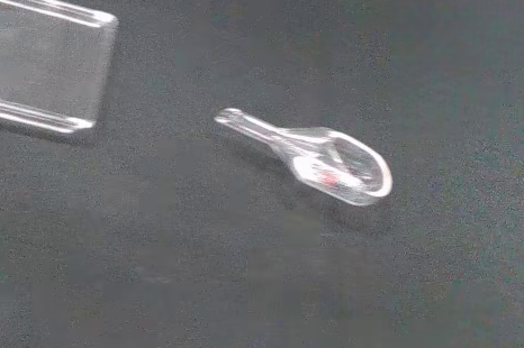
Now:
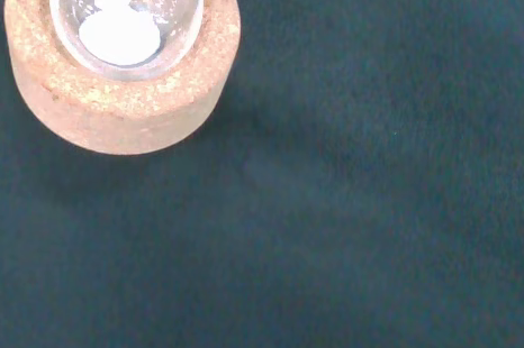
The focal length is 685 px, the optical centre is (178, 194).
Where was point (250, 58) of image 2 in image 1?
out of view
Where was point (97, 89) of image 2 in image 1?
out of view
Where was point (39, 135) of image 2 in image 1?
out of view
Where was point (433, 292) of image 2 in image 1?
out of view
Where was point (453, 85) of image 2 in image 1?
[37, 262]
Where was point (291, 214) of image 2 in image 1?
out of view
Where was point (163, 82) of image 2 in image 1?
out of view
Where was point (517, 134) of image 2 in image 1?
[91, 291]
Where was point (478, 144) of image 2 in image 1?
[57, 306]
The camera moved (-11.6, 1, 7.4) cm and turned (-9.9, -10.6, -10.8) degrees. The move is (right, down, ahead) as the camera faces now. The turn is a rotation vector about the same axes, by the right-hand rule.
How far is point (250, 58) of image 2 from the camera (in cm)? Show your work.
Match in image 1: out of view, so can't triangulate
Depth ≈ 26.6 cm
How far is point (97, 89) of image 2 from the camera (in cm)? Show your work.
Match in image 1: out of view, so can't triangulate
Depth ≈ 21.9 cm
